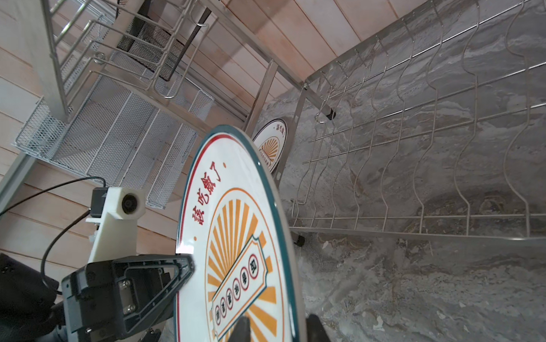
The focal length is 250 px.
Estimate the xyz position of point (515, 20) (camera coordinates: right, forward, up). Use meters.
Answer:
(0.272, 0.287, 0.156)

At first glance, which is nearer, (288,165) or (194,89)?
(288,165)

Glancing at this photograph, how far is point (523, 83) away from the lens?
0.250 m

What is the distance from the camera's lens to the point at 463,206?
241 mm

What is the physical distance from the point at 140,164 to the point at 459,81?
66.4 centimetres

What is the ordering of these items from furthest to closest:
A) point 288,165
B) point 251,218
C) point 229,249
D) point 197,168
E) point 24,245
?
point 24,245
point 288,165
point 197,168
point 229,249
point 251,218

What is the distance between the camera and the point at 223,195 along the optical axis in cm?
17.2

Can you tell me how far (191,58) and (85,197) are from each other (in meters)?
0.462

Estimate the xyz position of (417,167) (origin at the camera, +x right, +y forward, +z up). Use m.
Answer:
(0.173, 0.297, 0.003)

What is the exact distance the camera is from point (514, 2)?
29.8 cm

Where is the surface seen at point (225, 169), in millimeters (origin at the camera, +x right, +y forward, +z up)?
(-30, 159, 0)

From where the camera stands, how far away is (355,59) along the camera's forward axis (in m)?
0.506

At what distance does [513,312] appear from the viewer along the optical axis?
0.182 meters

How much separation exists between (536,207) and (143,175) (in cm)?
70.7

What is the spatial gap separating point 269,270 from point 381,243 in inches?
8.69

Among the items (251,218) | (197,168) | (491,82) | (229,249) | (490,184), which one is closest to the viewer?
(251,218)

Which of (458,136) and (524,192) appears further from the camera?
(458,136)

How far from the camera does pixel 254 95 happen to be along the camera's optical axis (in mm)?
816

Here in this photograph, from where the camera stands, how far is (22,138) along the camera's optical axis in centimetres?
52.6

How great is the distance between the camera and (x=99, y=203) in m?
0.265

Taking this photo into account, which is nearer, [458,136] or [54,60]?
[54,60]

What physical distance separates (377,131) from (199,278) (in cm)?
30.6

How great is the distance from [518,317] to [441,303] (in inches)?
2.01
